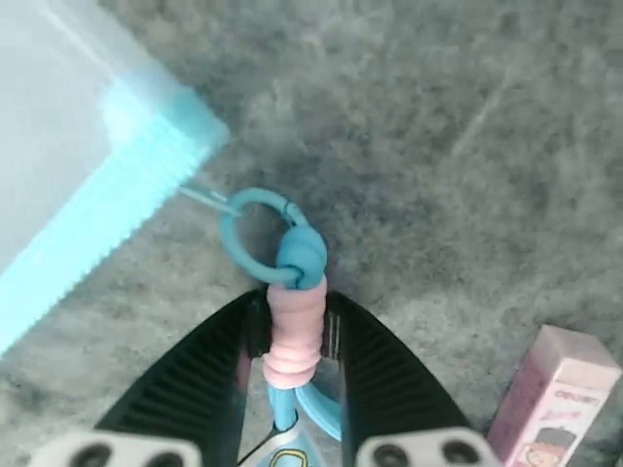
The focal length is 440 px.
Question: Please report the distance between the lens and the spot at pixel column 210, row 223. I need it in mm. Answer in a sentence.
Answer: The z-distance from the camera to the spot at pixel column 210, row 223 is 107 mm.

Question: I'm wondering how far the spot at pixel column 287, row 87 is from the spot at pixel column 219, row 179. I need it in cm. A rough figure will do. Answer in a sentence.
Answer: A string stretched from the spot at pixel column 219, row 179 to the spot at pixel column 287, row 87 would measure 3 cm.

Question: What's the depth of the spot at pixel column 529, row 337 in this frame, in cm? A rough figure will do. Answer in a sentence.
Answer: In camera coordinates, the spot at pixel column 529, row 337 has a depth of 12 cm.

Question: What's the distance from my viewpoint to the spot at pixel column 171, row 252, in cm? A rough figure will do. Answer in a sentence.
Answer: Looking through the camera, the spot at pixel column 171, row 252 is about 11 cm away.

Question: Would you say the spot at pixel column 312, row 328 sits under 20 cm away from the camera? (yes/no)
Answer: yes

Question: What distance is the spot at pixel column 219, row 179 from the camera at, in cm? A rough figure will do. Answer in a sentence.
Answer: The estimated depth of the spot at pixel column 219, row 179 from the camera is 10 cm.

